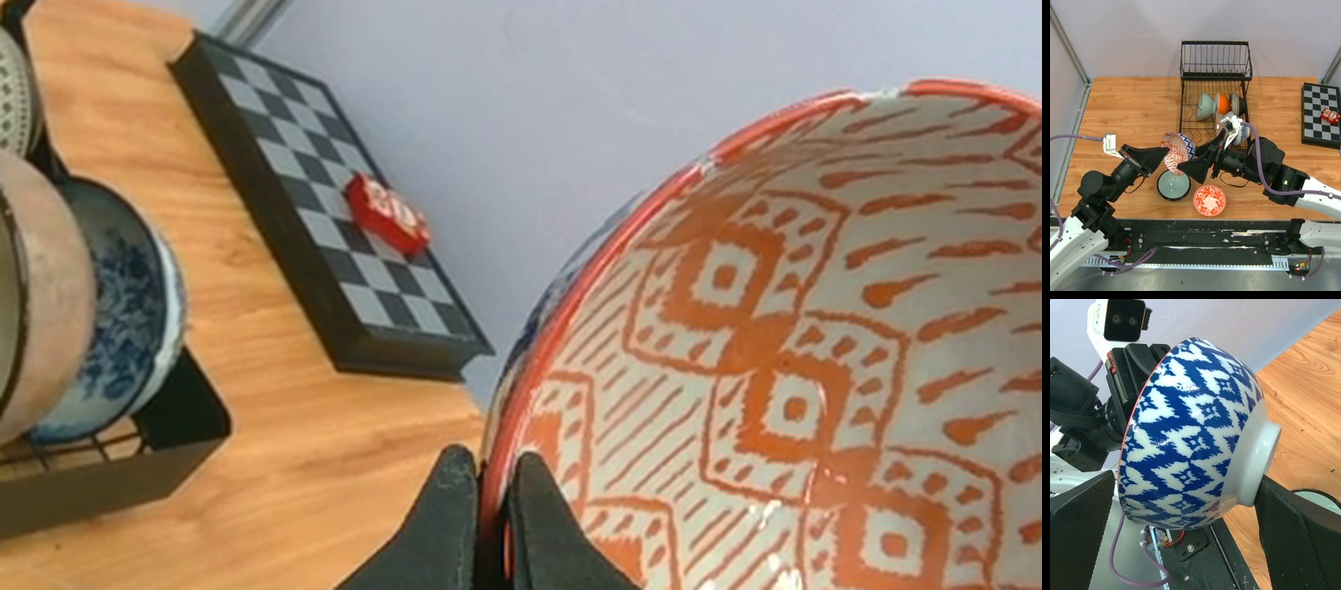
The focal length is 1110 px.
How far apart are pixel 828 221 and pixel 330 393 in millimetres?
602

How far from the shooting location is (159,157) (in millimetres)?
783

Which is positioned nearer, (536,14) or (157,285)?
(157,285)

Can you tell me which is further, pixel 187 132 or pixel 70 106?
pixel 187 132

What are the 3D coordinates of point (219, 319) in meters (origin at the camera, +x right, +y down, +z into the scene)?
(-0.193, 0.016, 0.699)

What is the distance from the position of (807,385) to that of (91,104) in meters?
0.693

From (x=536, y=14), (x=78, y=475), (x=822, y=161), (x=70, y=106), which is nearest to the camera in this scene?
(x=822, y=161)

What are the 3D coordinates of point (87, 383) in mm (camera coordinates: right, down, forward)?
(-183, 37, 462)

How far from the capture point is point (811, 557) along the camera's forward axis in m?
0.179

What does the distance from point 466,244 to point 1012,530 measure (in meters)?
0.782

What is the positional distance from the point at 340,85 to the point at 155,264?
0.557 meters

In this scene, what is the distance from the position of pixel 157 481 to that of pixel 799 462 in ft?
1.258

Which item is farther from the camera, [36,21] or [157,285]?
[36,21]

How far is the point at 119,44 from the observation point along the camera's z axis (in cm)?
85.4

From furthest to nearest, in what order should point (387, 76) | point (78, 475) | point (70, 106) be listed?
1. point (387, 76)
2. point (70, 106)
3. point (78, 475)

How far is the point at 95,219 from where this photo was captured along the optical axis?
476mm

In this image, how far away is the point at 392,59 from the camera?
0.977 meters

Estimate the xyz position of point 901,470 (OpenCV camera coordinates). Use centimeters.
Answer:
(6.2, 2.9, 18.0)

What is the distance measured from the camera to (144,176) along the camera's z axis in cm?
75.3

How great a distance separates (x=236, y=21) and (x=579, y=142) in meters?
0.354

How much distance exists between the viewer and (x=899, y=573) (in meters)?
0.179

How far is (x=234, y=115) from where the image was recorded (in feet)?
2.767

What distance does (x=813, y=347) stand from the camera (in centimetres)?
17.7
